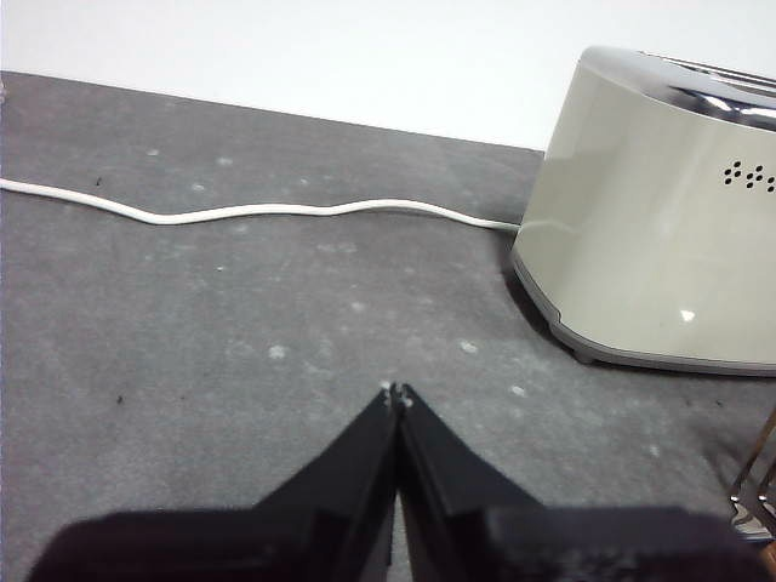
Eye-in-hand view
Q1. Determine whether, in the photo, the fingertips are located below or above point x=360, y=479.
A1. Above.

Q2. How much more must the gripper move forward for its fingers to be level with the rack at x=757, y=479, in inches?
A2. 5.5 in forward.

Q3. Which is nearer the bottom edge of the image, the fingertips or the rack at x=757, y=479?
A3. The rack at x=757, y=479.

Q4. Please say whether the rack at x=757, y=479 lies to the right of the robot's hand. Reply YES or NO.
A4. YES

